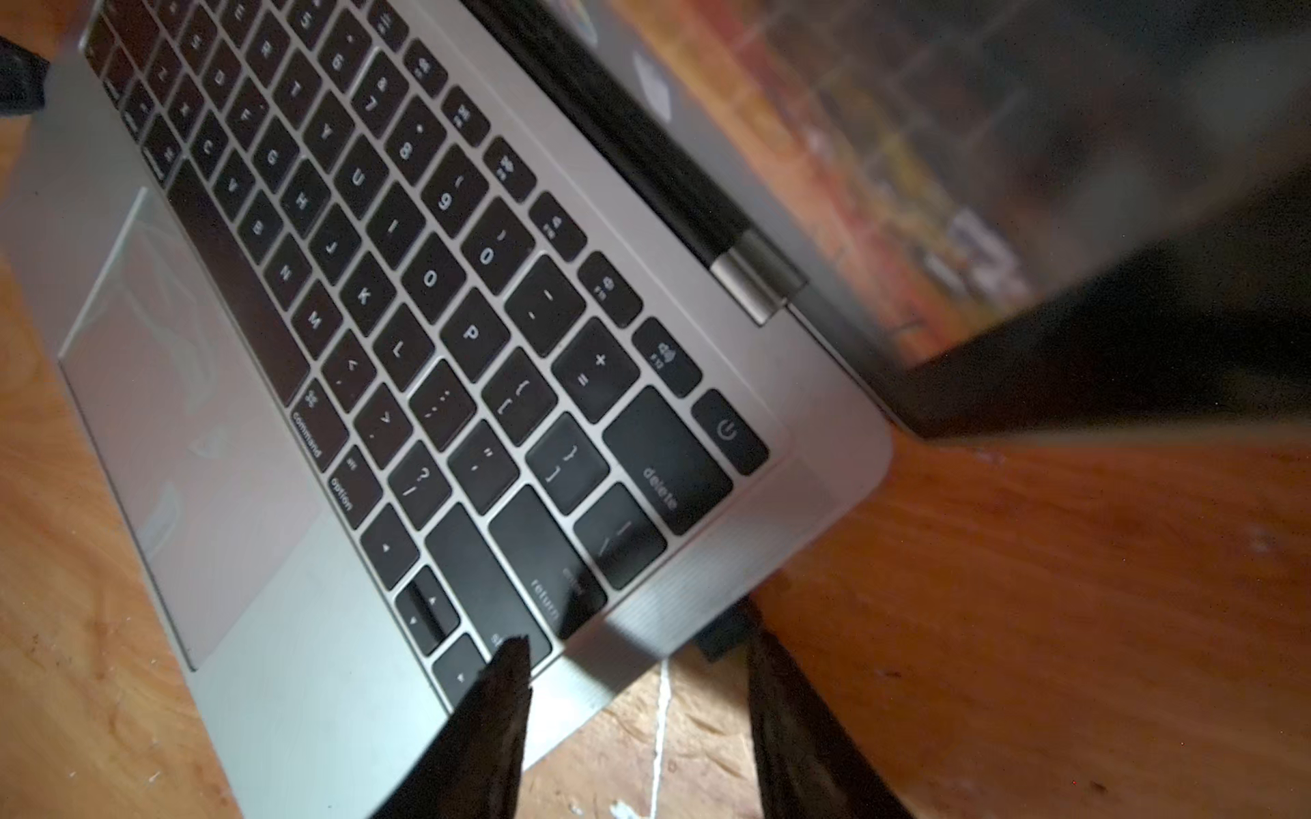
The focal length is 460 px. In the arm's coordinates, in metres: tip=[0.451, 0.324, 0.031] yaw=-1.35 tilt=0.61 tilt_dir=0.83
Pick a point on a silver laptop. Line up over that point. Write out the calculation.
Silver laptop: pixel (498, 297)
Going straight down, the gripper lands at: (655, 647)
Offset right in the picture ~ -0.040 m
Offset up in the picture ~ 0.074 m
Picture right, in the arm's axes = (cos(yaw), sin(yaw)) = (cos(-1.35), sin(-1.35)) = (0.219, -0.976)
Picture up, in the arm's axes = (-sin(yaw), cos(yaw)) = (0.976, 0.219)
Move = offset right * picture right + offset up * picture up = -0.040 * (0.219, -0.976) + 0.074 * (0.976, 0.219) = (0.063, 0.055) m
Goal = tip + move = (0.451, 0.324) + (0.063, 0.055) = (0.514, 0.379) m
Distance to move = sqrt(0.063**2 + 0.055**2) = 0.084 m
Lined up to begin with (within 0.02 m)? 0.084 >= 0.02, so no
